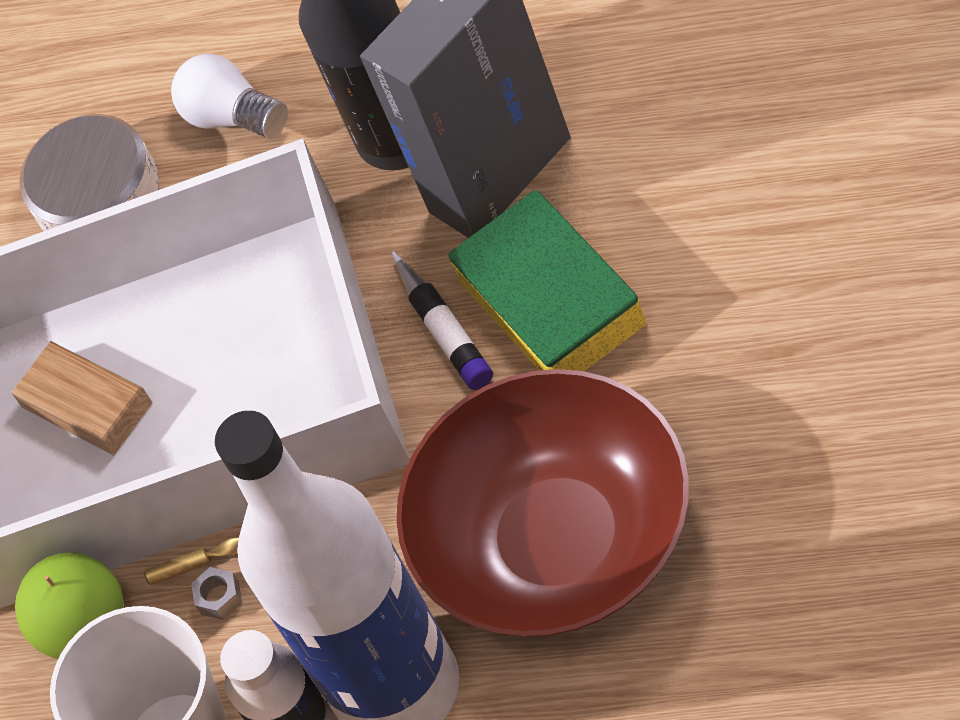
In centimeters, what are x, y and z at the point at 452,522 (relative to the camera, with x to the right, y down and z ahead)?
(-1.6, 9.5, 174.1)

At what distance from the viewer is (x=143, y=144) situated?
1909mm

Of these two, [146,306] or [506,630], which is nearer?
[506,630]

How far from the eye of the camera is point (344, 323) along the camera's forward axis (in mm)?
1840

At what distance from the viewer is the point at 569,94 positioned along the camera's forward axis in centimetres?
189.2

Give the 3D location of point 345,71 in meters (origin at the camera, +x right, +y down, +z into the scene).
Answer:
(-0.081, -0.174, 1.802)

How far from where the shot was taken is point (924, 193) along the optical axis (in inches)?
70.74

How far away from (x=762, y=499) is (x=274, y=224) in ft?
1.226

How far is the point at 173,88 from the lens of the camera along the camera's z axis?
191.8 cm

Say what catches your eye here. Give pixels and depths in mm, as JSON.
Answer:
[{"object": "box", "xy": [467, 104], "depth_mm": 1764}, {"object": "nut", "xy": [212, 582], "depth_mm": 1765}]

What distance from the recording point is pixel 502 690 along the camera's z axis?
169.5 cm

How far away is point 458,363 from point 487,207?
0.357 feet

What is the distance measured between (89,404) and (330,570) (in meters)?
0.350

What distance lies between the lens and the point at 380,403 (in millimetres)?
1723

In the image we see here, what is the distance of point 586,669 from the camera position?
1.690 m

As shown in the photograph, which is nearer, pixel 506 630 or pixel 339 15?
pixel 506 630

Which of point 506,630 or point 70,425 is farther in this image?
point 70,425

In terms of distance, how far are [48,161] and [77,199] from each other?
0.039 meters
